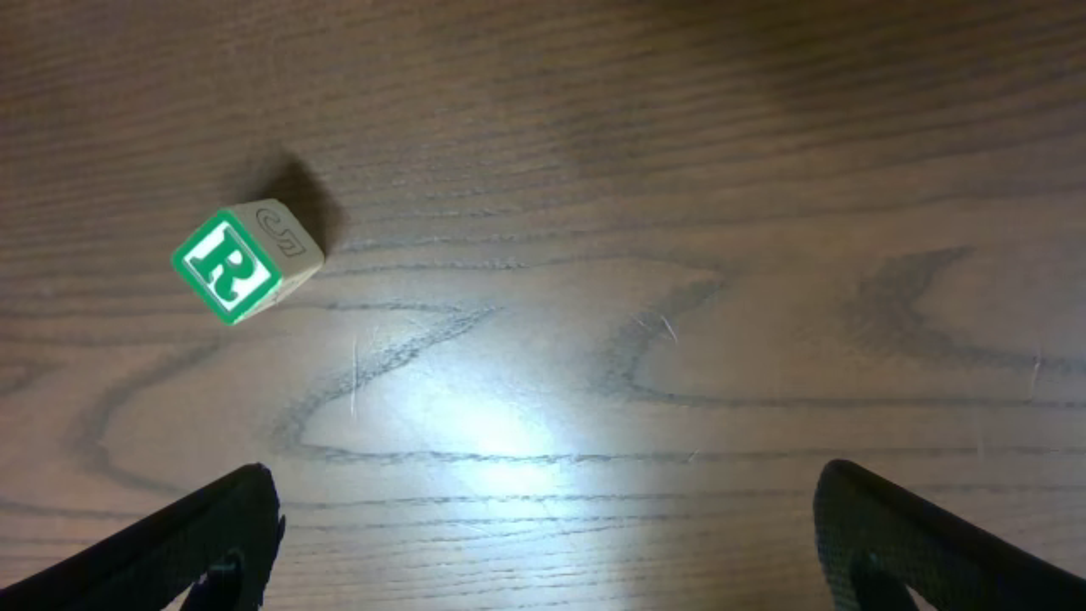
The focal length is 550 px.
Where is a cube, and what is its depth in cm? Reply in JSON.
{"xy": [250, 255], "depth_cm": 17.7}
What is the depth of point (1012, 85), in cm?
16.8
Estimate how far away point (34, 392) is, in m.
0.24
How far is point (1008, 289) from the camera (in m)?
0.18
